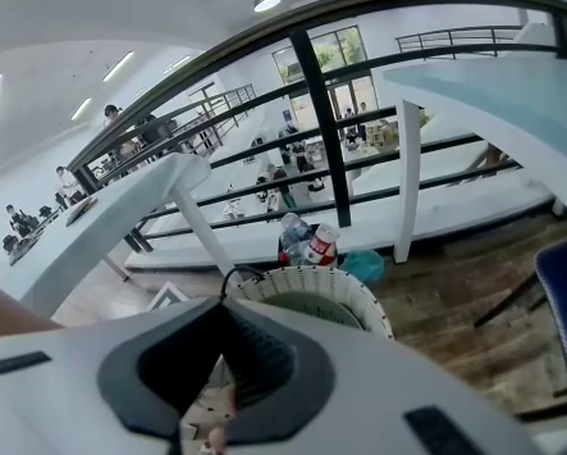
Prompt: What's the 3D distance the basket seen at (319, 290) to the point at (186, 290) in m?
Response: 0.87m

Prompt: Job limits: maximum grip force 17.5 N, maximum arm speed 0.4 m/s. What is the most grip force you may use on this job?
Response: 17.5 N

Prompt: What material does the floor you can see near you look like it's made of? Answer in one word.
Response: Wood

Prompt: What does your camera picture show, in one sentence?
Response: It shows a pale woven basket with some bottles beside it near a black railing that overlooks a busy indoor hall.

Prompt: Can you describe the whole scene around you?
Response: I'm looking over a white woven basket on a wooden floor, with plastic bottles and other litter next to it. Behind it is a dark metal railing, and white tables stand on either side. Beyond the railing is a large, bright hall with people in it and tall windows.

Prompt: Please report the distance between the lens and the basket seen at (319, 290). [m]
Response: 0.54m

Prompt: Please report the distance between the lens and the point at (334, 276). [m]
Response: 0.49m

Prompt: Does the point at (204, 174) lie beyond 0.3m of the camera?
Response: yes

